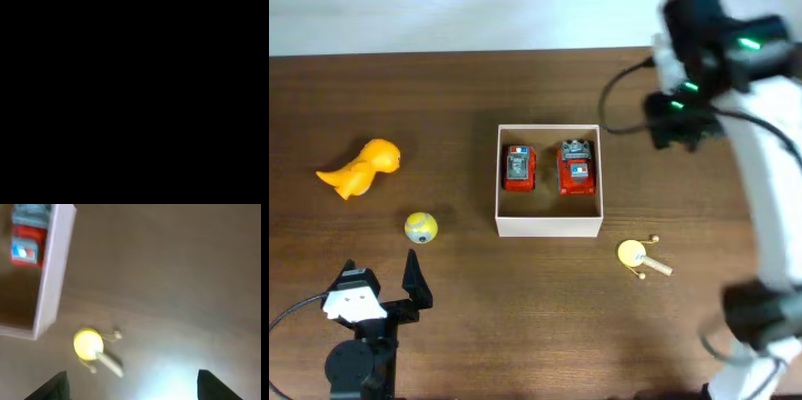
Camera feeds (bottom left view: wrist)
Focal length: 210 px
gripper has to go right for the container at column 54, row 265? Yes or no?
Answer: no
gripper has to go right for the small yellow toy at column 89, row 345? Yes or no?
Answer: no
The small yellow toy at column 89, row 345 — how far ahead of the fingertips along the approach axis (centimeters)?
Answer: 23.6 cm
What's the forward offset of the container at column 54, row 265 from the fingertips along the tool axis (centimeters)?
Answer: 21.2 cm
